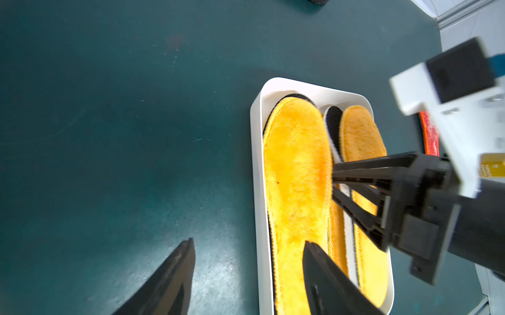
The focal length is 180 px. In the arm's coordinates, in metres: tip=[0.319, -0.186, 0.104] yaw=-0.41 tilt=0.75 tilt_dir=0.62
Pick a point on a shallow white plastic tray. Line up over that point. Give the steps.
Shallow white plastic tray: pixel (279, 87)
Going straight down, the gripper lands at: (210, 220)
Offset right in the picture ≈ 0.064 m
Offset up in the picture ≈ 0.133 m
Picture right, in the arm's axes = (cos(yaw), sin(yaw)) = (cos(-0.41), sin(-0.41)) = (0.917, -0.399)
Picture up, in the arm's axes = (-sin(yaw), cos(yaw)) = (0.399, 0.917)
Move = offset right × picture right + offset up × picture up = 0.064 × (0.917, -0.399) + 0.133 × (0.399, 0.917) = (0.112, 0.096) m
Goal = tip + move = (0.319, -0.186) + (0.112, 0.096) = (0.431, -0.090) m
Length of the move = √(0.112² + 0.096²) = 0.148 m
Already lined up (within 0.02 m)? 0.148 ≥ 0.02, so no
